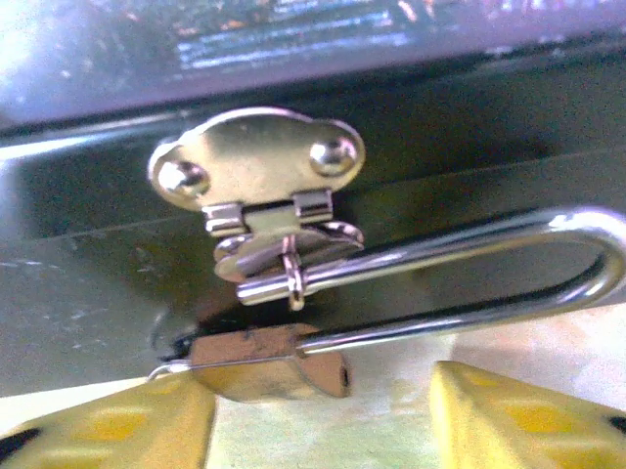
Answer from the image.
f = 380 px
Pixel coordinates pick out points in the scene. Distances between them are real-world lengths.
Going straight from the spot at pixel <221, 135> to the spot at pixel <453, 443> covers 7.8 centimeters.
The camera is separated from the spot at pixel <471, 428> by 7.1 centimeters.
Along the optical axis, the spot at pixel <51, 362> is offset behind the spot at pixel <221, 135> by 4.6 centimeters.
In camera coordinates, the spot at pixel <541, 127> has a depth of 4.8 centimeters.
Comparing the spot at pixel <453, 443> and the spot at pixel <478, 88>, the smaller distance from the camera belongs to the spot at pixel <478, 88>.
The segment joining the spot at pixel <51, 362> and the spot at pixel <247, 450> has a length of 5.3 centimeters.
